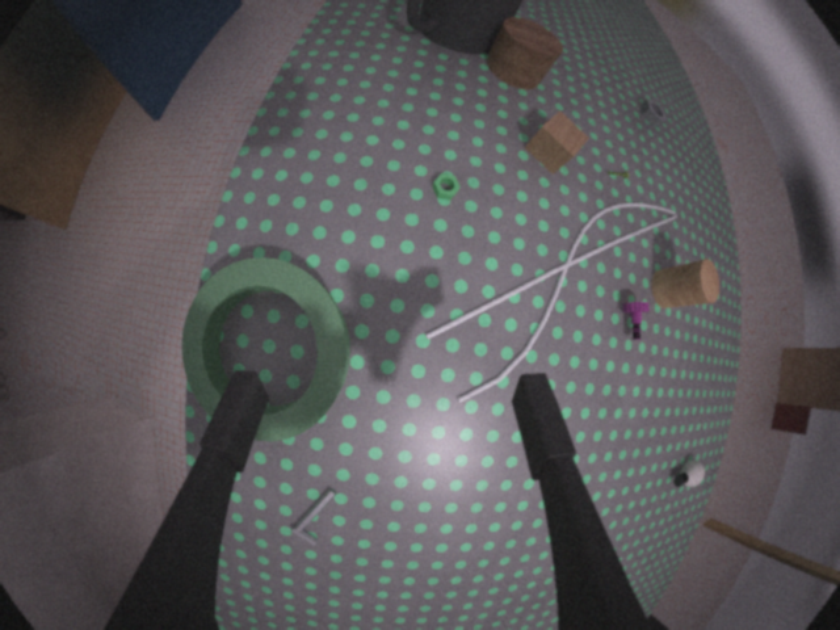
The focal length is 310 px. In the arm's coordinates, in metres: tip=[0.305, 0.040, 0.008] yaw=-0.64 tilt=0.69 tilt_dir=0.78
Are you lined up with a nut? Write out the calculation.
Nut: pixel (448, 181)
Going straight down, the gripper lands at: (381, 366)
Gap right in the image ≈ 0.044 m
Gap up in the image ≈ 0.128 m
Image right, in the arm's axes = (cos(yaw), sin(yaw)) = (cos(-0.64), sin(-0.64)) = (0.802, -0.597)
Image up, in the arm's axes = (-sin(yaw), cos(yaw)) = (0.597, 0.802)
Move = gap right × image right + gap up × image up = 0.044 × (0.802, -0.597) + 0.128 × (0.597, 0.802) = (0.112, 0.076) m
New position = tip + move = (0.305, 0.040) + (0.112, 0.076) = (0.417, 0.116) m
Length of the move = √(0.112² + 0.076²) = 0.135 m
Lined up (within 0.02 m)? 0.135 ≥ 0.02, so no
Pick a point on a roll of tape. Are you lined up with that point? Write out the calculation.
Roll of tape: pixel (215, 315)
Going straight down, the gripper lands at: (381, 366)
Gap right in the image ≈ -0.107 m
Gap up in the image ≈ 0.031 m
Image right, in the arm's axes = (cos(yaw), sin(yaw)) = (cos(-0.64), sin(-0.64)) = (0.802, -0.597)
Image up, in the arm's axes = (-sin(yaw), cos(yaw)) = (0.597, 0.802)
Move = gap right × image right + gap up × image up = -0.107 × (0.802, -0.597) + 0.031 × (0.597, 0.802) = (-0.067, 0.089) m
New position = tip + move = (0.305, 0.040) + (-0.067, 0.089) = (0.238, 0.129) m
Length of the move = √((-0.067)² + 0.089²) = 0.111 m
Lined up (within 0.02 m)? 0.111 ≥ 0.02, so no
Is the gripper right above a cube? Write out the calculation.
Cube: pixel (557, 142)
Going straight down, the gripper lands at: (381, 366)
Gap right in the image ≈ 0.125 m
Gap up in the image ≈ 0.163 m
Image right, in the arm's axes = (cos(yaw), sin(yaw)) = (cos(-0.64), sin(-0.64)) = (0.802, -0.597)
Image up, in the arm's axes = (-sin(yaw), cos(yaw)) = (0.597, 0.802)
Move = gap right × image right + gap up × image up = 0.125 × (0.802, -0.597) + 0.163 × (0.597, 0.802) = (0.198, 0.056) m
New position = tip + move = (0.305, 0.040) + (0.198, 0.056) = (0.503, 0.096) m
Length of the move = √(0.198² + 0.056²) = 0.206 m
Lined up (within 0.02 m)? 0.206 ≥ 0.02, so no
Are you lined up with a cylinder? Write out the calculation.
Cylinder: pixel (685, 285)
Going straight down, the gripper lands at: (381, 366)
Gap right in the image ≈ 0.244 m
Gap up in the image ≈ 0.057 m
Image right, in the arm's axes = (cos(yaw), sin(yaw)) = (cos(-0.64), sin(-0.64)) = (0.802, -0.597)
Image up, in the arm's axes = (-sin(yaw), cos(yaw)) = (0.597, 0.802)
Move = gap right × image right + gap up × image up = 0.244 × (0.802, -0.597) + 0.057 × (0.597, 0.802) = (0.230, -0.100) m
New position = tip + move = (0.305, 0.040) + (0.230, -0.100) = (0.535, -0.060) m
Length of the move = √(0.230² + (-0.100)²) = 0.251 m
Lined up (within 0.02 m)? 0.251 ≥ 0.02, so no
